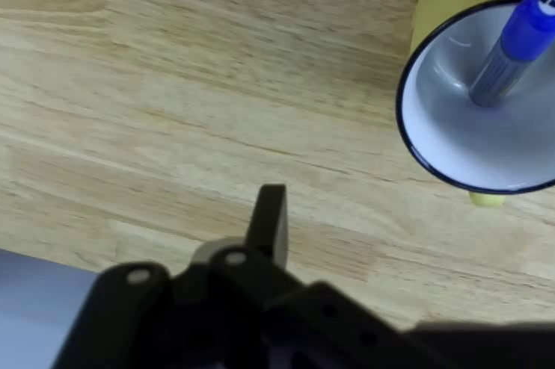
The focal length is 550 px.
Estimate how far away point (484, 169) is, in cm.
26.4
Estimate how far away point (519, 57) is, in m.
0.22
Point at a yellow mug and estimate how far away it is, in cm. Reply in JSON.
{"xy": [513, 147], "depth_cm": 27.3}
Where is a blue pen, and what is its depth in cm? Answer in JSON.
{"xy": [543, 13], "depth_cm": 18.4}
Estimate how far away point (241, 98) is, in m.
0.35
